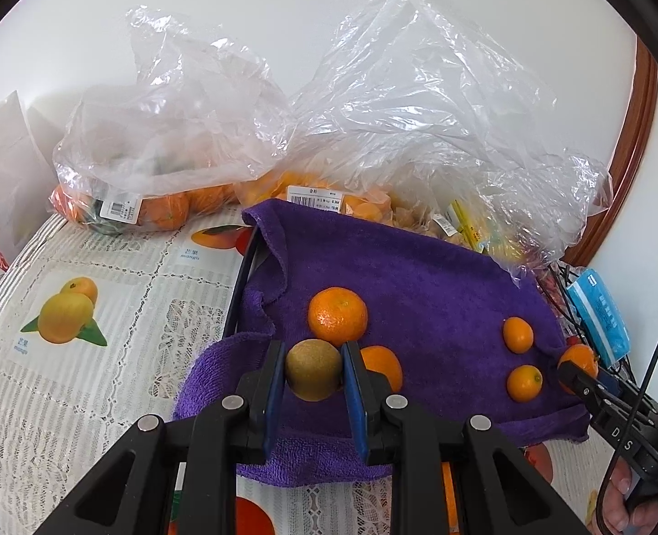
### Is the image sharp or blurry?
The image is mostly sharp, with clear detail on the fruit and the towel.

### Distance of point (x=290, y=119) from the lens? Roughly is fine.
16 centimeters

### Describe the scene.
A black gripper holds a round brownish fruit above a purple towel with several orange fruits on it. Clear plastic bags of produce sit behind it on a tablecloth printed with fruit. At the right, a hand is near another black gripper that is by a small orange fruit.

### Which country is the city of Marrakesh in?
Morocco

